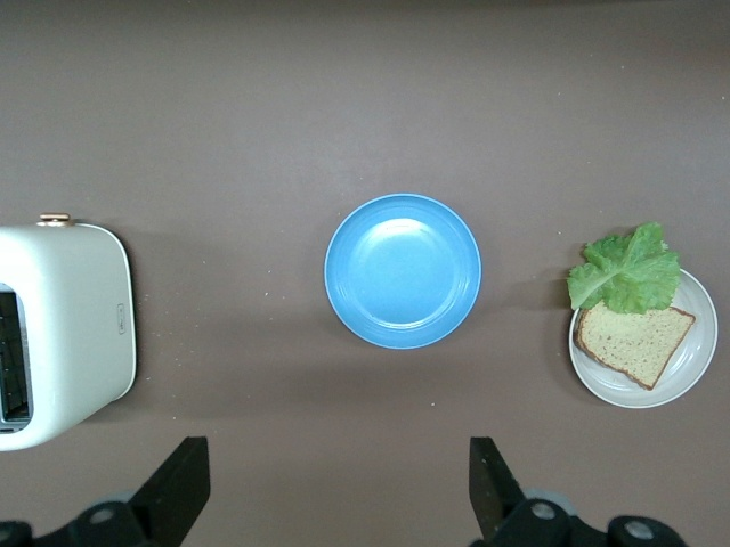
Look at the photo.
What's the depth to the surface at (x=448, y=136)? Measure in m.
roughly 0.568m
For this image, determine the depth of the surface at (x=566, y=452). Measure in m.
roughly 0.618m
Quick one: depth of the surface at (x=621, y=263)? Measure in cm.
roughly 56.0cm
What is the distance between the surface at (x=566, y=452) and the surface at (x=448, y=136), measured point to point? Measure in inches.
roughly 18.4in
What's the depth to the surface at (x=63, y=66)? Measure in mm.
roughly 548mm
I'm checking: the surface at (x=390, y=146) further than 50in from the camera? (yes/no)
no
